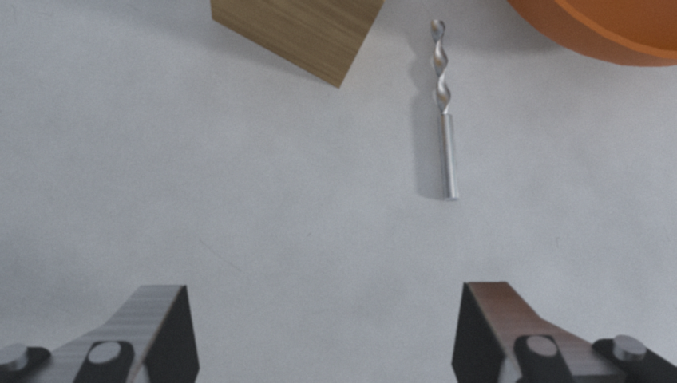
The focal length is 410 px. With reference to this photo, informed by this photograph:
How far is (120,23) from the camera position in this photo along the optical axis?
0.137m

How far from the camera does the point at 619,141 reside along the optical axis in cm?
17.5

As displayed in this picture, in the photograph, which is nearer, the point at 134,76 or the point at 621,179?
the point at 134,76

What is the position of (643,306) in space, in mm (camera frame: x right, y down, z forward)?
(118, 45, 161)

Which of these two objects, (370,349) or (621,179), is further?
(621,179)

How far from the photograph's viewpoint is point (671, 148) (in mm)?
180

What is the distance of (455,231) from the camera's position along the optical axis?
149 millimetres

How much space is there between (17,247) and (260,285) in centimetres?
6.9

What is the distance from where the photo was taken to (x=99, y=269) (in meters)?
0.121

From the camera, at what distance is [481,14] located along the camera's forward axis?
17.1cm

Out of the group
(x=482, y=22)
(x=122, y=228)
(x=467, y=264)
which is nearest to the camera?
(x=122, y=228)

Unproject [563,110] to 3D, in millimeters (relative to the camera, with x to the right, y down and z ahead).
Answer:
(93, -33, 171)

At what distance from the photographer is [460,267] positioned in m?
0.147

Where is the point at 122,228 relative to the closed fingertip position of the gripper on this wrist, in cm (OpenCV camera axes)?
(-6.2, -2.0, 3.0)

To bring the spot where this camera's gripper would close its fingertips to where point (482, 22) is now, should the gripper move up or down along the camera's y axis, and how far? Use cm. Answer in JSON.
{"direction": "up", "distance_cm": 10.1}

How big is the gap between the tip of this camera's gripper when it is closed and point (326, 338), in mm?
40

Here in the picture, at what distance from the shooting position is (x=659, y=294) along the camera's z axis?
6.46 inches

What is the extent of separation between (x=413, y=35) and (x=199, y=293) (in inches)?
4.80

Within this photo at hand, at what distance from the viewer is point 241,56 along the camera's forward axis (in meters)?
0.144

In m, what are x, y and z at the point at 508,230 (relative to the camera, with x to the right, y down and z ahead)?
(0.064, 0.014, 0.155)

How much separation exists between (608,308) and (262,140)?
5.65 inches

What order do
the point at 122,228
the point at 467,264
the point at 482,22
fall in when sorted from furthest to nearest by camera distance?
the point at 482,22 → the point at 467,264 → the point at 122,228

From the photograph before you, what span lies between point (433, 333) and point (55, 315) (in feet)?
0.378

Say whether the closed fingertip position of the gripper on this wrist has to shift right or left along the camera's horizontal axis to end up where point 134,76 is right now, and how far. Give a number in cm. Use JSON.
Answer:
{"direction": "left", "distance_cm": 6.4}

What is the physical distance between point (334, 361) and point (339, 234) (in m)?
0.040

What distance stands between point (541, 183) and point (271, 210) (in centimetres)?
10.5

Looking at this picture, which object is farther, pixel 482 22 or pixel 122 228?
pixel 482 22
